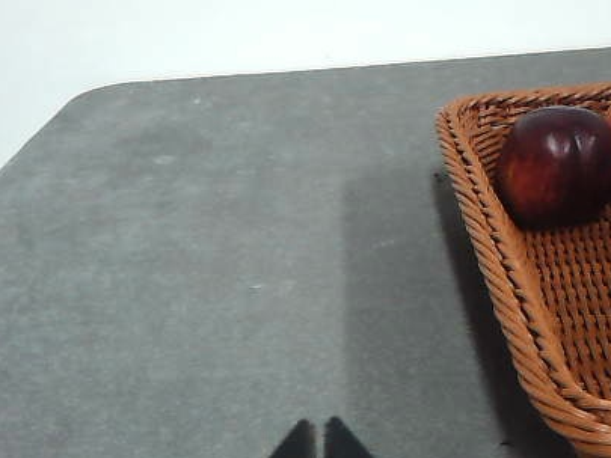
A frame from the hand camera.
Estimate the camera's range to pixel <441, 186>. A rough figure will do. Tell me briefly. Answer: Pixel <441, 186> is at a depth of 18 in.
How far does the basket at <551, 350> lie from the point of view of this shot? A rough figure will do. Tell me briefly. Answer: The basket at <551, 350> sits 9 in from the camera.
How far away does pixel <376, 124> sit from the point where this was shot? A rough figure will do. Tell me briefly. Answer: The depth of pixel <376, 124> is 23 in.
